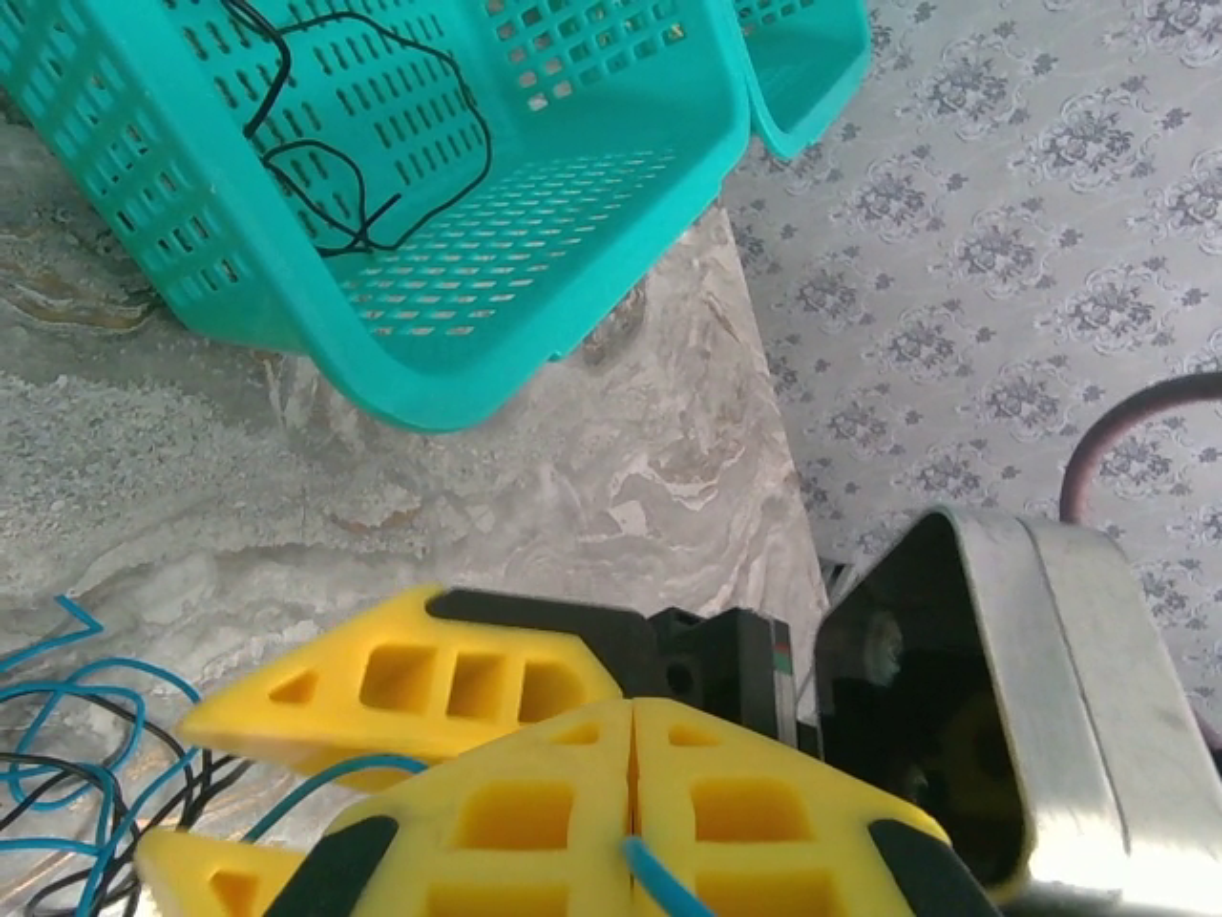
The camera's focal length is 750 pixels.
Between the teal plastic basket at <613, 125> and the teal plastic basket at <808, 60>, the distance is 24.3 cm.
